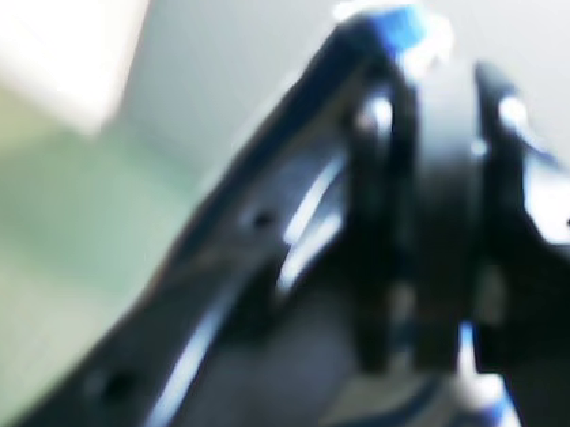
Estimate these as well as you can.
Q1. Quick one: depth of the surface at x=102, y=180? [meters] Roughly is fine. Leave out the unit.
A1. 0.63

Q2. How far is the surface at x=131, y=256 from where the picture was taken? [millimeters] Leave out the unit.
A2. 604

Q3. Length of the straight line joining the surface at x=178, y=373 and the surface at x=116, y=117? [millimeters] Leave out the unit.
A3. 604

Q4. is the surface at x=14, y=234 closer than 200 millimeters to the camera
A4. No

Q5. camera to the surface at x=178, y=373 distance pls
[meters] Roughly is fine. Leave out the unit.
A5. 0.07

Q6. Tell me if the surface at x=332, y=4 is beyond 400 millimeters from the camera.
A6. Yes

